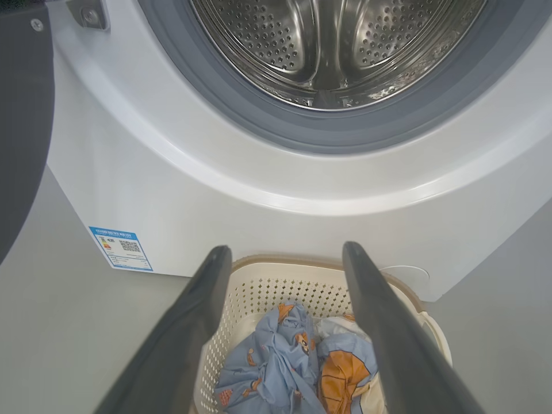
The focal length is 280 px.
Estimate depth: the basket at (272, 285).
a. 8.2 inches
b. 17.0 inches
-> b
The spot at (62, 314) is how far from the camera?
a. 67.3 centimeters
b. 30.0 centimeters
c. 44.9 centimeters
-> c
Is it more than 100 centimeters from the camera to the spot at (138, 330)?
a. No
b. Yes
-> a
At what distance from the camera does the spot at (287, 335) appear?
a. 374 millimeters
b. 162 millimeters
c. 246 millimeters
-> a
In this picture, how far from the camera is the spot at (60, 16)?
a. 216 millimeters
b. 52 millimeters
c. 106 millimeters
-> a
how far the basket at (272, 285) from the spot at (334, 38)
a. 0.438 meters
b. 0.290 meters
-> a
